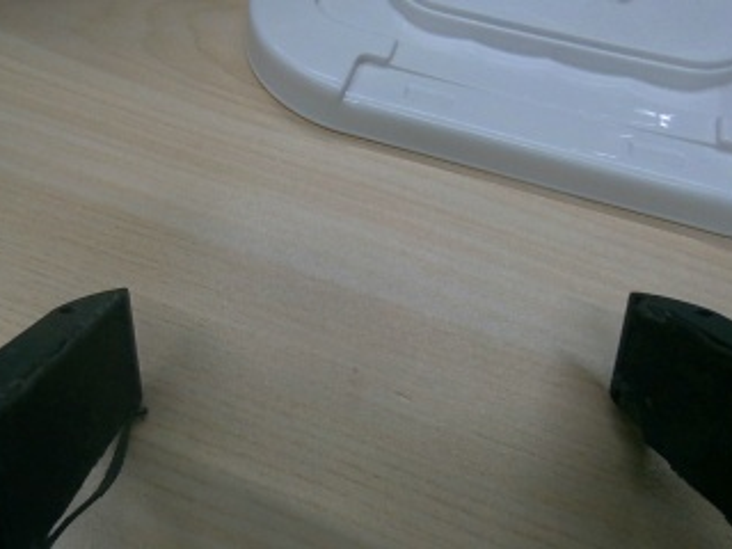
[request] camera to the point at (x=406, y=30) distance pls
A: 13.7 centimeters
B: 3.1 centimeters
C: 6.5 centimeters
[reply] A: 13.7 centimeters
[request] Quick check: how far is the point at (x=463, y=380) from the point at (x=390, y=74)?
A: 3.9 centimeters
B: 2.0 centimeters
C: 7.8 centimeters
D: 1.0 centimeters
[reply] C: 7.8 centimeters
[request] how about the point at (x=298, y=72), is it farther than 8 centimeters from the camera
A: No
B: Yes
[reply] B: Yes
